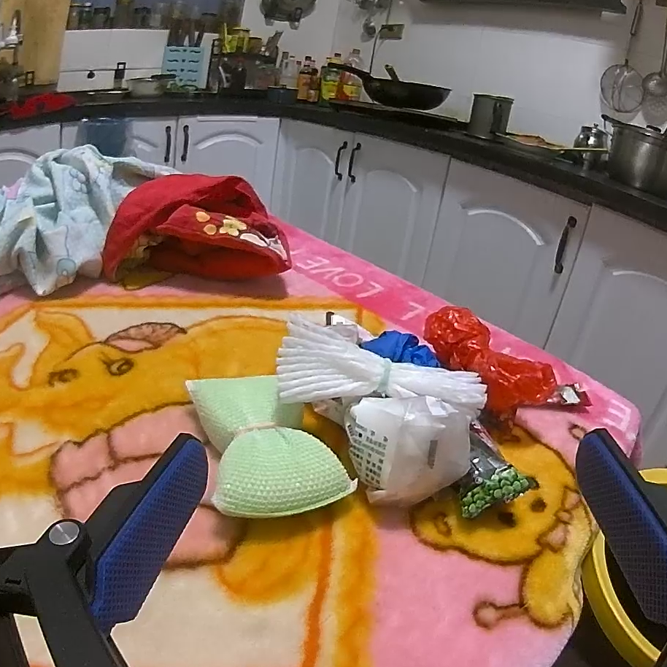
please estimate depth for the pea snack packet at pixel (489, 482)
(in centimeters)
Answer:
26.4
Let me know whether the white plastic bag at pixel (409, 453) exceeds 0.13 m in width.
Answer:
Nope.
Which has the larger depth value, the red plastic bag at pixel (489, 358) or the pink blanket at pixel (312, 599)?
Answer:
red plastic bag
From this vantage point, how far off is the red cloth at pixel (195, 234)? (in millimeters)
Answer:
450
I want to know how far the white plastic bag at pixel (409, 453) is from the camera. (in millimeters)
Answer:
244
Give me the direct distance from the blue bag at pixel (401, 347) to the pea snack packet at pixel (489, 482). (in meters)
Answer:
0.121
